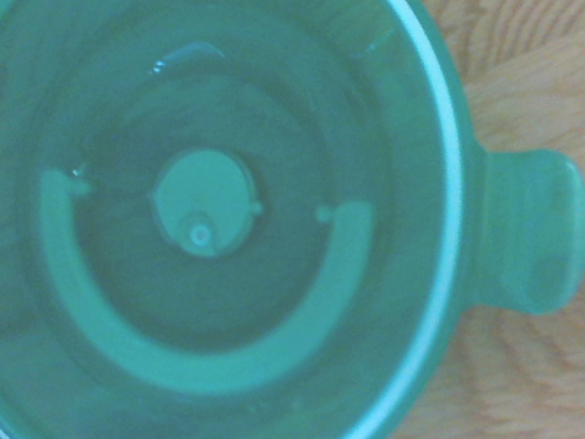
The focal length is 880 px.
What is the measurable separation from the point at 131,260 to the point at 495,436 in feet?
0.365

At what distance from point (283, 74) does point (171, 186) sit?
1.81 inches

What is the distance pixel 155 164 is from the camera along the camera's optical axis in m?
0.256

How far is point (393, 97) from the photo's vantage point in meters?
0.227

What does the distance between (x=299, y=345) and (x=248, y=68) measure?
0.078 m

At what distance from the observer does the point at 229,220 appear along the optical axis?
24.5 cm

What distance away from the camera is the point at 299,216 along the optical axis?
240 millimetres

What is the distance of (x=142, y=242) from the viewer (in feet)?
0.837

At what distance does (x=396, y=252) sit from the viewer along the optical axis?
0.734 feet

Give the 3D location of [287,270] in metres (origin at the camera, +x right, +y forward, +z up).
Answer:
(-0.001, 0.240, -0.014)

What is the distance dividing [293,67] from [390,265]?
61 millimetres

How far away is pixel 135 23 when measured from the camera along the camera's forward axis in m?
0.254

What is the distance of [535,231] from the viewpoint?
0.692 ft

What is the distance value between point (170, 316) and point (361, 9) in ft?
0.329

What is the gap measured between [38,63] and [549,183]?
150 mm

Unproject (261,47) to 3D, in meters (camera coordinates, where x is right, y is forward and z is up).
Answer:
(-0.009, 0.242, 0.048)

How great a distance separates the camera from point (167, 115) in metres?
0.255

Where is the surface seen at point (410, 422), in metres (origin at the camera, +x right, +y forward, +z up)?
(0.030, 0.230, -0.052)
